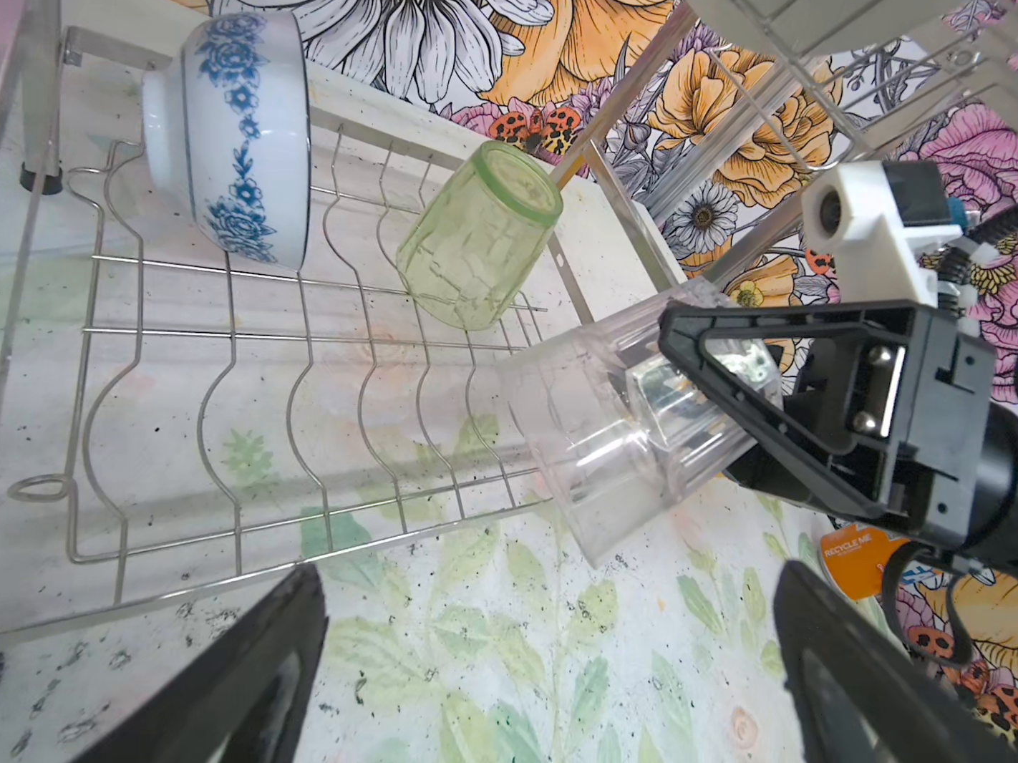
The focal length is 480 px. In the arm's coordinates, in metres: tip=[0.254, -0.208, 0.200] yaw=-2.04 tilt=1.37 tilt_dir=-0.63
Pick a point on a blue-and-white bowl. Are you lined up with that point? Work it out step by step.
Blue-and-white bowl: pixel (223, 107)
Going straight down, the gripper lands at: (263, 758)
Offset right in the image ≈ -0.121 m
Offset up in the image ≈ 0.159 m
Image right, in the arm's axes = (cos(yaw), sin(yaw)) = (cos(-2.04), sin(-2.04)) = (-0.452, -0.892)
Image up, in the arm's axes = (-sin(yaw), cos(yaw)) = (0.892, -0.452)
Move = offset right · image right + offset up · image up = -0.121 · (-0.452, -0.892) + 0.159 · (0.892, -0.452) = (0.197, 0.036) m
New position = tip + move = (0.254, -0.208) + (0.197, 0.036) = (0.451, -0.172) m
Distance to move = √(0.197² + 0.036²) = 0.200 m
Lined up (within 0.02 m)? 0.200 ≥ 0.02, so no
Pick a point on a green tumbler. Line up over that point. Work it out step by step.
Green tumbler: pixel (472, 247)
Going straight down, the gripper lands at: (263, 758)
Offset right in the image ≈ -0.001 m
Offset up in the image ≈ 0.200 m
Image right, in the arm's axes = (cos(yaw), sin(yaw)) = (cos(-2.04), sin(-2.04)) = (-0.452, -0.892)
Image up, in the arm's axes = (-sin(yaw), cos(yaw)) = (0.892, -0.452)
Move = offset right · image right + offset up · image up = -0.001 · (-0.452, -0.892) + 0.200 · (0.892, -0.452) = (0.179, -0.090) m
New position = tip + move = (0.254, -0.208) + (0.179, -0.090) = (0.433, -0.298) m
Distance to move = √(0.179² + (-0.090)²) = 0.200 m
Lined up before the move (within 0.02 m)? 0.200 ≥ 0.02, so no
